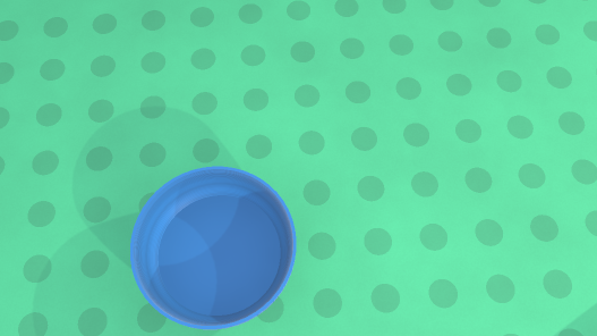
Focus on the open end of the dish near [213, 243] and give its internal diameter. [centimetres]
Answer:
7.0 cm.
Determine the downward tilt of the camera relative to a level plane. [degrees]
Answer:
68°.
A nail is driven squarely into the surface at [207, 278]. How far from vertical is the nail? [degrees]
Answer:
0°.
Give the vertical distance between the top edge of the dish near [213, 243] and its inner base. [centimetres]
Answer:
1.9 cm.
